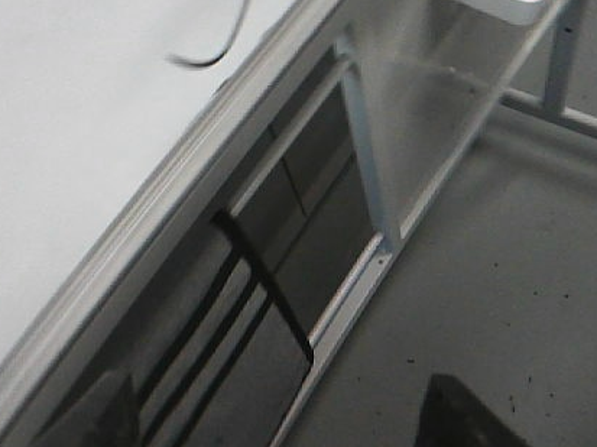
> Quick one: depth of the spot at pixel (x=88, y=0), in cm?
about 29 centimeters
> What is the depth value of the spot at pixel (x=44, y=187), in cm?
about 29 centimeters
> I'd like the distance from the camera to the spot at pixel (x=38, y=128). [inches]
about 11 inches
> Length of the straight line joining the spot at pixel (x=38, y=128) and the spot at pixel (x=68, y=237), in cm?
about 5 centimeters
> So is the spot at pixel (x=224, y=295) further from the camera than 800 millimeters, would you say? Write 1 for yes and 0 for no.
0
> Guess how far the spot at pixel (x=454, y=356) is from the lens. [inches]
about 42 inches
